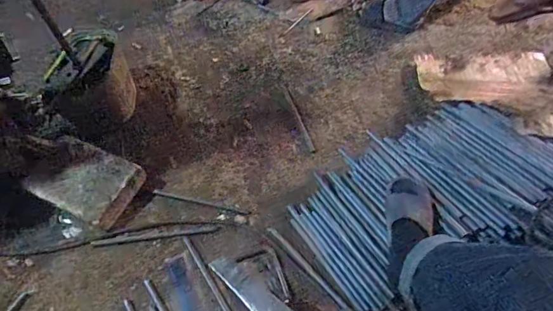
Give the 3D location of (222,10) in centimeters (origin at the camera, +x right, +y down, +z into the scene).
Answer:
(-23.5, -62.9, 172.4)

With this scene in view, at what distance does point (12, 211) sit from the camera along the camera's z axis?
114.8cm

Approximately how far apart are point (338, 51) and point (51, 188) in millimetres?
1086

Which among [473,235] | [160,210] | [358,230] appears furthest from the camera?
[160,210]

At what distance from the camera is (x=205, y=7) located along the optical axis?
175.7 cm

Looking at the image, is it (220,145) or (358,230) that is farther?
(220,145)

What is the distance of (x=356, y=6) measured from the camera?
1650 millimetres

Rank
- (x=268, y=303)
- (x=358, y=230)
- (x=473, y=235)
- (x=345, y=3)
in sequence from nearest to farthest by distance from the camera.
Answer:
(x=268, y=303)
(x=473, y=235)
(x=358, y=230)
(x=345, y=3)

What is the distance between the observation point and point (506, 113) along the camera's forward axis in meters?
1.088

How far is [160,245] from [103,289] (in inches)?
6.71

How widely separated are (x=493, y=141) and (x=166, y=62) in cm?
116.7

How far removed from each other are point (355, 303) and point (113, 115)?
95.3 cm

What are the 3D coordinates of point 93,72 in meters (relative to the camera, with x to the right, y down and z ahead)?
(-0.588, -0.268, 1.276)

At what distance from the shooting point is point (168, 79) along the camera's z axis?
1.491 m

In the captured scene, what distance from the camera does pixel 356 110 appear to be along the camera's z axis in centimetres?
133.7

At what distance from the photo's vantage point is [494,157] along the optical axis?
1.014 m

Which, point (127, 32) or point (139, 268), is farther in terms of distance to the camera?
point (127, 32)

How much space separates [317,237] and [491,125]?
55.8cm

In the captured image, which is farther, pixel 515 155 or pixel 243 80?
pixel 243 80

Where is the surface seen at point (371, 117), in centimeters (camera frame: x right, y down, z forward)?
(30.9, -12.3, 129.3)

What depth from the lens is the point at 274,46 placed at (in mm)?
1580

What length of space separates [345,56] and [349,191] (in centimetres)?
64.6

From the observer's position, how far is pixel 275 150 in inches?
49.65
